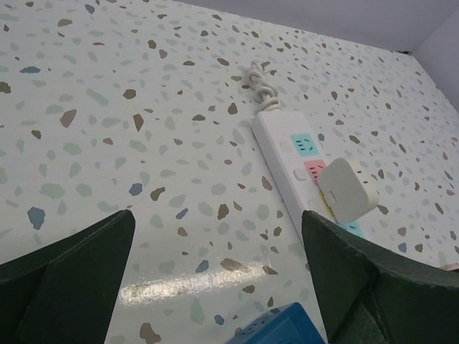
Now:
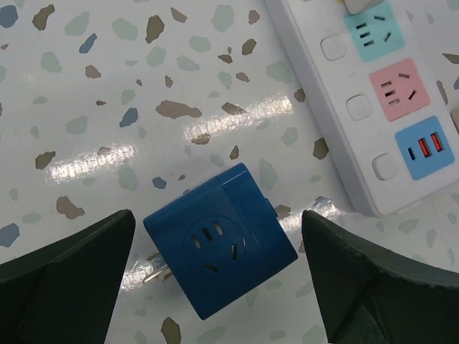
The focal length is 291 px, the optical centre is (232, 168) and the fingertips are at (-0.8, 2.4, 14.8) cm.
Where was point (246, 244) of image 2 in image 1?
out of view
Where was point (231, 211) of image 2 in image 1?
[298, 337]
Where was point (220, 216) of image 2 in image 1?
[293, 339]
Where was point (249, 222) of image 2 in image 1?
out of view
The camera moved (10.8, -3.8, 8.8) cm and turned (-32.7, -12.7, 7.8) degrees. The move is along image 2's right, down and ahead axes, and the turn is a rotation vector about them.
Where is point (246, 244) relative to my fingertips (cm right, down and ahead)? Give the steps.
In image 1: out of view, so can't triangulate
Depth by eye ~ 14.4 cm
Right of the camera = (x - centre x) * depth / focal length = (246 - 232) * 14.4 / 291 = 0.7 cm
Down from the camera = (y - centre y) * depth / focal length = (244 - 168) * 14.4 / 291 = 3.8 cm
From the fingertips = (right, down, depth) - fingertips = (0.7, 3.8, 14.4) - (-0.8, 2.4, 14.8) = (1.5, 1.4, -0.4) cm
Between the fingers? yes
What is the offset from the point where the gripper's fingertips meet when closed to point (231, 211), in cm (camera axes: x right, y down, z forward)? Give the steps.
In image 1: (298, 337)
Lens distortion: small
With the camera's turn undone = (298, 337) rotated by (32.7, 12.7, -7.8) degrees = (368, 146)
Disparity in x = 368 - 231 = 137 px
Pixels from centre = 368 - 232 = 136 px
Depth = (focal length * move right - pixels from centre * move ahead) / disparity = (291 * 10.8 - 136 * 8.8) / 137 = (3142.8 - 1196.8) / 137 = 1946 / 137 = 14.2 cm
Right of the camera = (x - centre x) * depth / focal length = (231 - 232) * 14.2 / 291 = 0.0 cm
Down from the camera = (y - centre y) * depth / focal length = (211 - 168) * 14.2 / 291 = 2.1 cm
From the fingertips = (right, down, depth) - fingertips = (0.0, 2.1, 14.2) - (-0.8, 2.4, 14.8) = (0.8, -0.3, -0.6) cm
Between the fingers? yes
